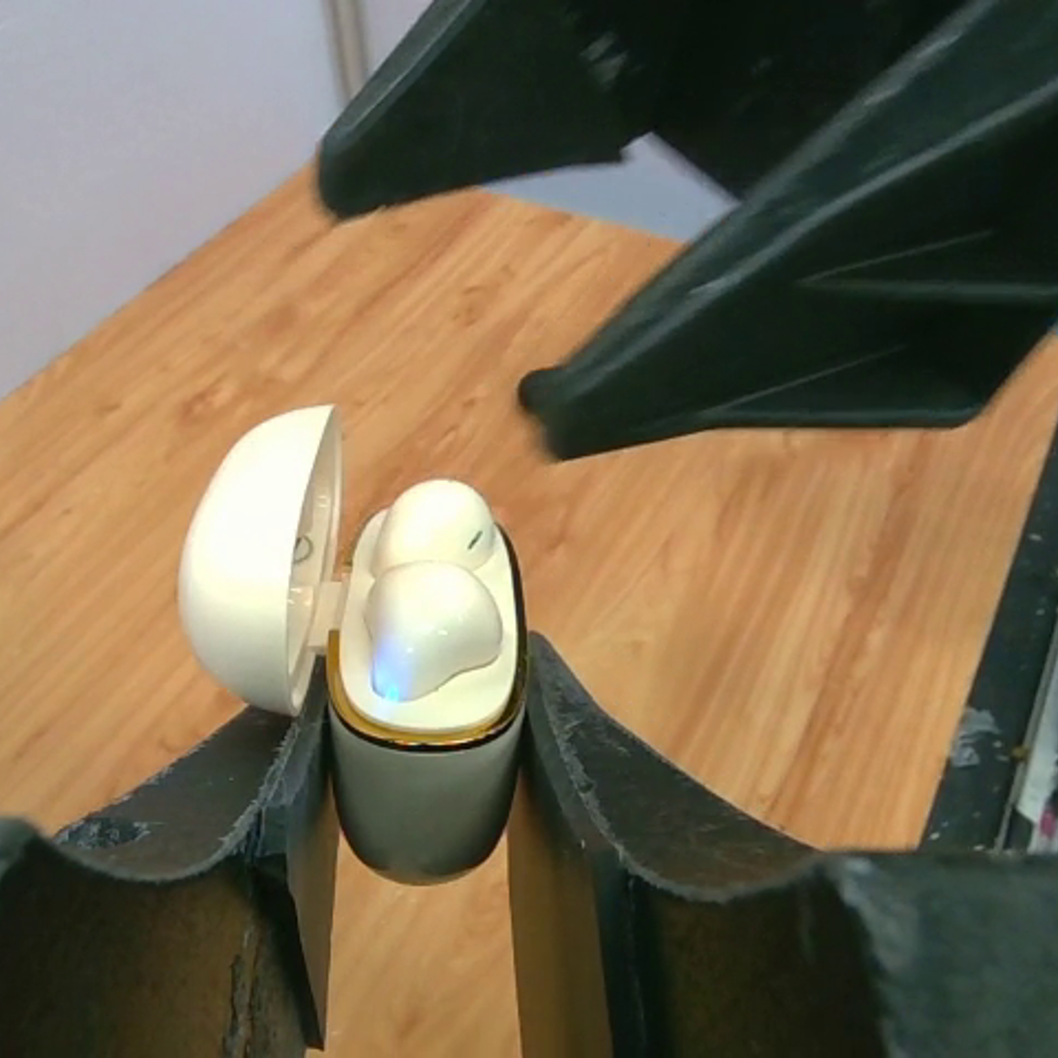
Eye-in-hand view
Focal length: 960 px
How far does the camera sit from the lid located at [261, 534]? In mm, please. around 98mm
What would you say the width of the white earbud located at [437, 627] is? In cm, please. around 1.5cm
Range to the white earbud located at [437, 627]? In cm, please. around 10.1cm
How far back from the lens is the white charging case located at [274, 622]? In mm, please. around 95mm
